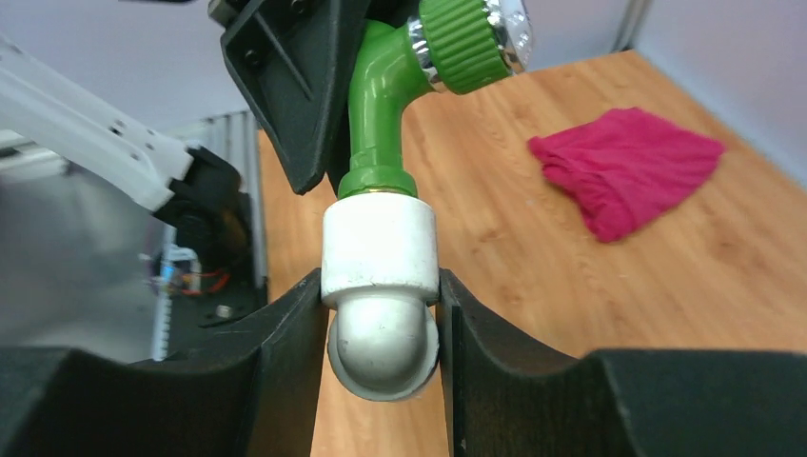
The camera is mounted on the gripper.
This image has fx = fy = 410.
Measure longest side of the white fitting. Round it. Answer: Approx. 6 centimetres
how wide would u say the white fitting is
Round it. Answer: Approx. 3 centimetres
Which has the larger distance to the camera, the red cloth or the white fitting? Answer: The red cloth
